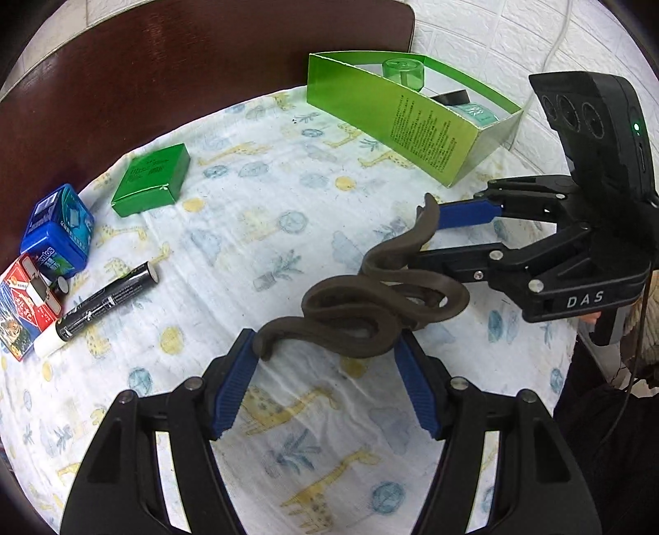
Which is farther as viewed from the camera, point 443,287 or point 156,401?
point 443,287

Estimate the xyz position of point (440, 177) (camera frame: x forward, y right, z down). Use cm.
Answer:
(20.1, 9.8, -8.3)

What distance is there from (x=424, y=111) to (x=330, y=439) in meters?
0.24

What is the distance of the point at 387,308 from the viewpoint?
0.337 ft

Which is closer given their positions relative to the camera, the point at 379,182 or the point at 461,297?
the point at 461,297

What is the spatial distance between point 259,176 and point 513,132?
40.7 centimetres

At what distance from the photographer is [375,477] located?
90mm

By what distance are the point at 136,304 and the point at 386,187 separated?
198mm

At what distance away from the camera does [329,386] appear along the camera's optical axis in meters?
0.11

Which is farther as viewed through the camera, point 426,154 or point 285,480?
point 426,154

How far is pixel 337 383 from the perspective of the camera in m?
0.11

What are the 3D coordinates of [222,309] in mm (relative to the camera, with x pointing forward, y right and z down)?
(127, -59, 22)

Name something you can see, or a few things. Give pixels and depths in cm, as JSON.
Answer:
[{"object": "open green box", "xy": [416, 123], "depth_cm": 18.4}, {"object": "brown toy snake", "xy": [370, 304], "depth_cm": 10.4}, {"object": "giraffe-print cloth", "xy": [288, 411], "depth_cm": 10.5}]

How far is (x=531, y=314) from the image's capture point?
0.08 meters

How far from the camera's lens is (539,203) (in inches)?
4.66

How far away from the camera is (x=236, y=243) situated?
14.9 centimetres

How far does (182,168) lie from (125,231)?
6.8cm

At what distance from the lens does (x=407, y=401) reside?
11.1 cm
